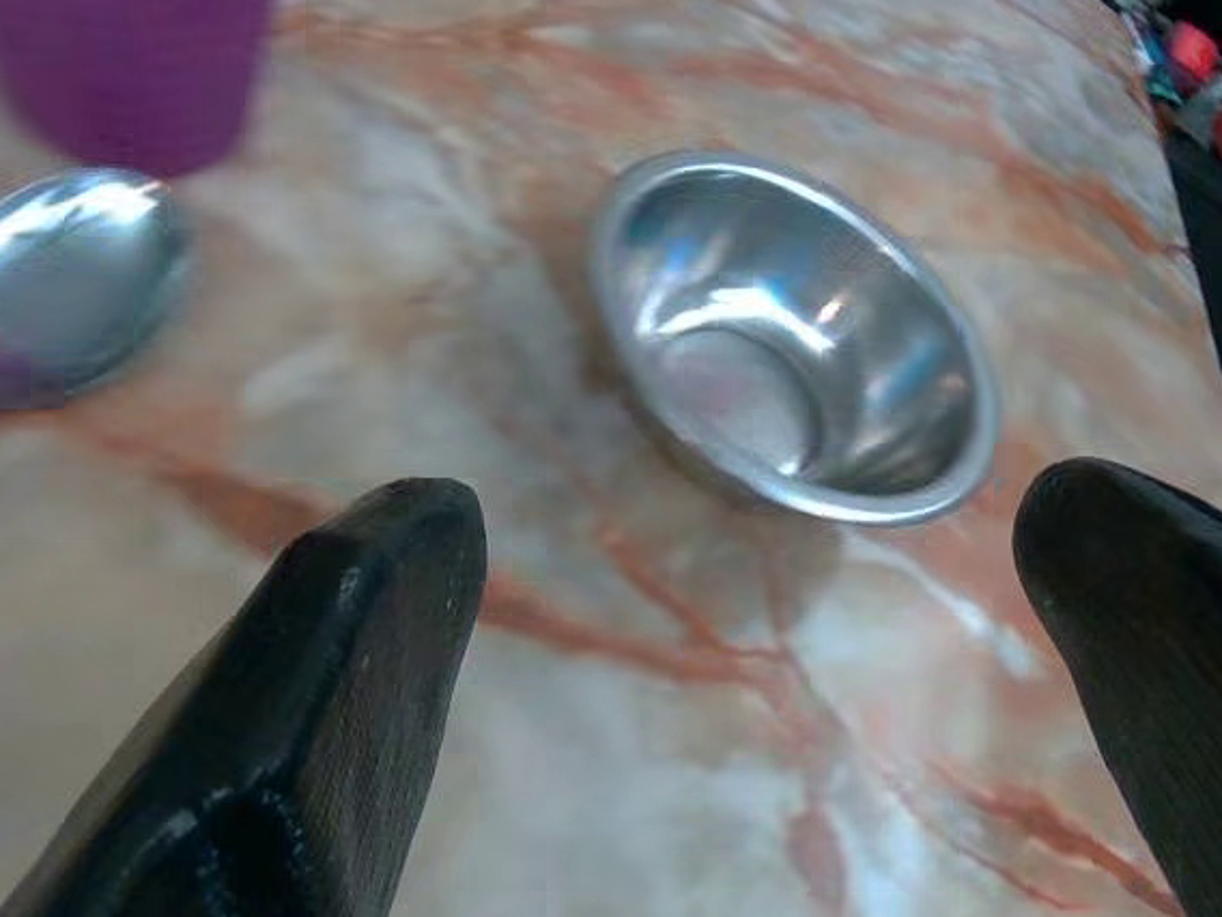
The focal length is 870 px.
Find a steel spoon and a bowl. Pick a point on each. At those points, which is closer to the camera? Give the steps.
Steel spoon: at (72, 306), depth ≈ 17.2 cm
Bowl: at (792, 347), depth ≈ 26.9 cm
Depths: 17.2 < 26.9
Answer: steel spoon
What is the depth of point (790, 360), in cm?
26.9
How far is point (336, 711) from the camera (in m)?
0.061
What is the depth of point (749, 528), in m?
0.232
